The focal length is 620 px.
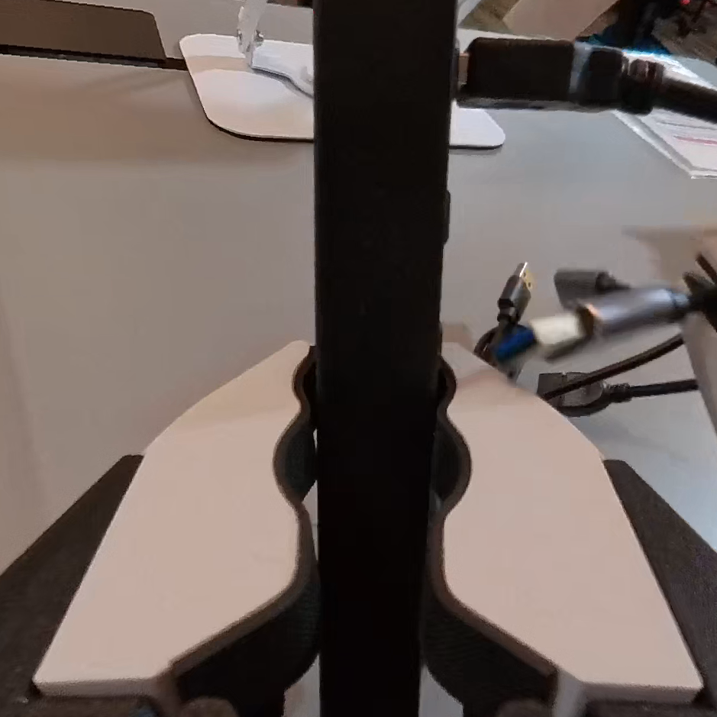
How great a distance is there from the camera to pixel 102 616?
0.069m

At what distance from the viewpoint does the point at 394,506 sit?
0.112m

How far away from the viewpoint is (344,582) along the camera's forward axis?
0.114 meters

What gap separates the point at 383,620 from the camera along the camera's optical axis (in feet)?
0.380

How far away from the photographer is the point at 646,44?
2.630m

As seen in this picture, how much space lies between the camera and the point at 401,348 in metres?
0.106

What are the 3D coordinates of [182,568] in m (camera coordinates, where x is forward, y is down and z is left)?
(0.075, 0.026, 0.021)

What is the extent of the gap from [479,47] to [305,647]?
3.81 inches

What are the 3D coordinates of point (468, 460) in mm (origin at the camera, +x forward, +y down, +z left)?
(92, 16, -17)

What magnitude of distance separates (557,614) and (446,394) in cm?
5.0

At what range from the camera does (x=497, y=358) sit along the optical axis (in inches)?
4.75

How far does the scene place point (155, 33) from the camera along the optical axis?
0.499 metres

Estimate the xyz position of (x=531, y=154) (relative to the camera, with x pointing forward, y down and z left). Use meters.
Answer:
(0.474, -0.153, -0.133)

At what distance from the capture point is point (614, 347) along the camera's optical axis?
31.6cm
